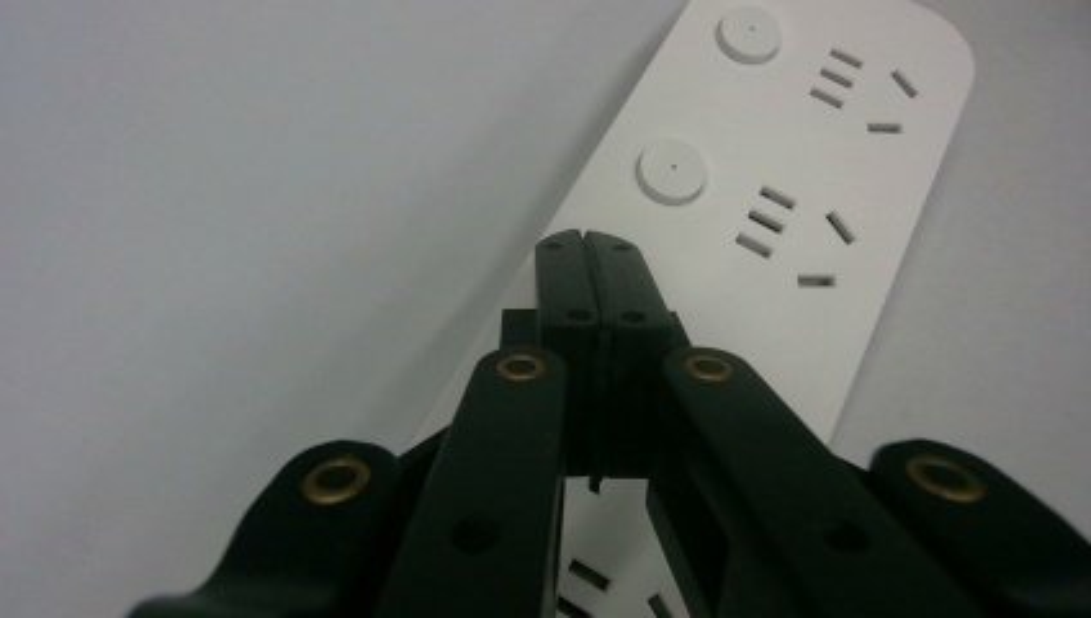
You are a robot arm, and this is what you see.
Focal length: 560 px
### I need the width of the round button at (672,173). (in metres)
0.014 m

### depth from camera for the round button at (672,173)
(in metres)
0.121 m

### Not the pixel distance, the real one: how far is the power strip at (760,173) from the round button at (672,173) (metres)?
0.020 m

